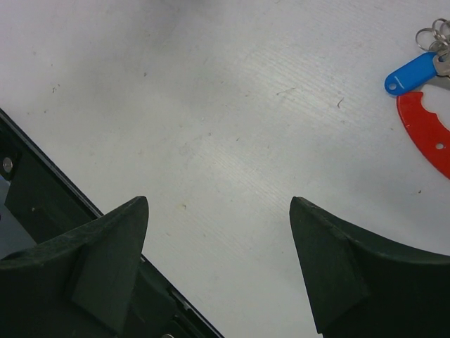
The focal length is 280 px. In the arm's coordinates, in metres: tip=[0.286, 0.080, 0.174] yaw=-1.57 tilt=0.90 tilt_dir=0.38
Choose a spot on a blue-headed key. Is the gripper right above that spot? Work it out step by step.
Blue-headed key: at (419, 70)
Spot straight below the gripper: (286, 177)
Gap right in the picture ≈ 0.119 m
Gap up in the picture ≈ 0.101 m
Picture right, in the arm's axes = (cos(yaw), sin(yaw)) = (cos(-1.57), sin(-1.57)) = (0.001, -1.000)
Picture up, in the arm's axes = (-sin(yaw), cos(yaw)) = (1.000, 0.001)
Move = gap right * picture right + gap up * picture up = 0.119 * (0.001, -1.000) + 0.101 * (1.000, 0.001) = (0.101, -0.119) m
Goal = tip + move = (0.286, 0.080) + (0.101, -0.119) = (0.387, -0.039) m
Distance to move = sqrt(0.101^2 + (-0.119)^2) = 0.156 m
Lined up (within 0.02 m)? 0.156 >= 0.02, so no
